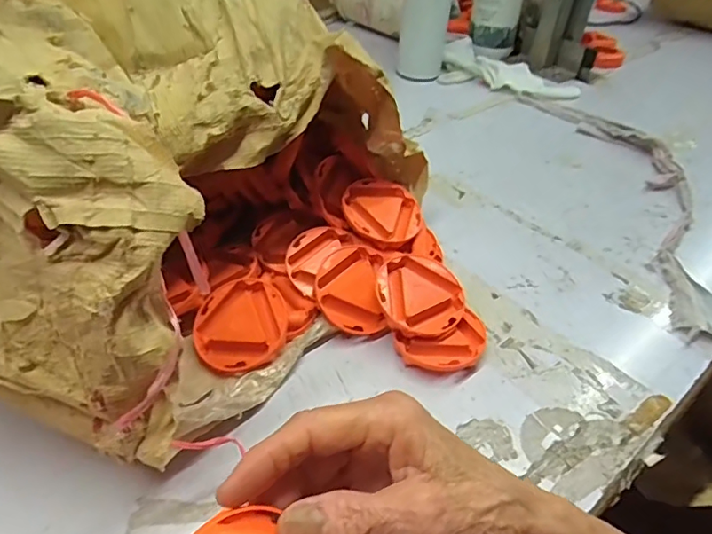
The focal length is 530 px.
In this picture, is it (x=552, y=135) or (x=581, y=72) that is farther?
(x=581, y=72)

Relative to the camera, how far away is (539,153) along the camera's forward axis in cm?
62.4

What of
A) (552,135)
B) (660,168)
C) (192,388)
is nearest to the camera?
(192,388)

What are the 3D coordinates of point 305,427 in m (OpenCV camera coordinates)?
(-0.021, 0.067, 0.218)

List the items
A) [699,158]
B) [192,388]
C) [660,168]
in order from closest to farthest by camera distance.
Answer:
[192,388]
[660,168]
[699,158]

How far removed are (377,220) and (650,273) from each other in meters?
0.240

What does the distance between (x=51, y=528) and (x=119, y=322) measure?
0.463 ft

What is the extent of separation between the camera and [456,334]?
0.365 meters

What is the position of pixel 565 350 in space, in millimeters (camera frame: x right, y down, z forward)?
(149, 60, 377)

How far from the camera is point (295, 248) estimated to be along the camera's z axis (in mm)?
397

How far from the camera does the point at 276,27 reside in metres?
0.364

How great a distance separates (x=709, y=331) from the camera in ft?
1.272

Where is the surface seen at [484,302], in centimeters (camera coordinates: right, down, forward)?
(10.1, 2.8, 41.8)

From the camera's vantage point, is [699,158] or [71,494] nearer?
[71,494]

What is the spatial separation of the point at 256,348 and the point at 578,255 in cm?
29.2

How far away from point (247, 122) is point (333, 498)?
0.222 m

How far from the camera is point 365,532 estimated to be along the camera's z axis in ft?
0.672

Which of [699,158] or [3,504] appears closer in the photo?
[3,504]

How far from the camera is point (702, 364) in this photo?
37.0cm

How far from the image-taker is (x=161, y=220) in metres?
0.204

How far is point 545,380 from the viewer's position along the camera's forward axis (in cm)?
35.5

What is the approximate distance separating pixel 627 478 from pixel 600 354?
0.095 metres

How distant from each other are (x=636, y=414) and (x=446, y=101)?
557 mm
